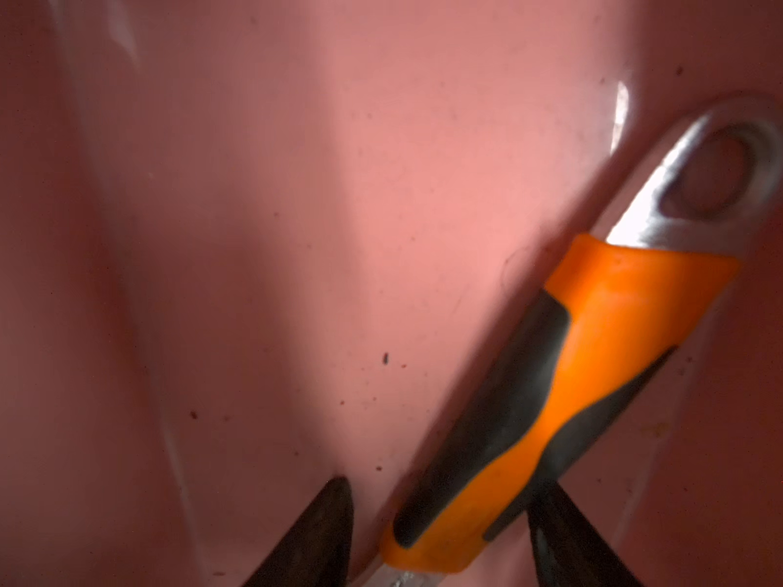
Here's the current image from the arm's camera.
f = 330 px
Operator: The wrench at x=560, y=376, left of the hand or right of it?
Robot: right
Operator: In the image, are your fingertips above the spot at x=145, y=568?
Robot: yes
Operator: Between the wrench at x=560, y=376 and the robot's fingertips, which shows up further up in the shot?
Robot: the wrench at x=560, y=376
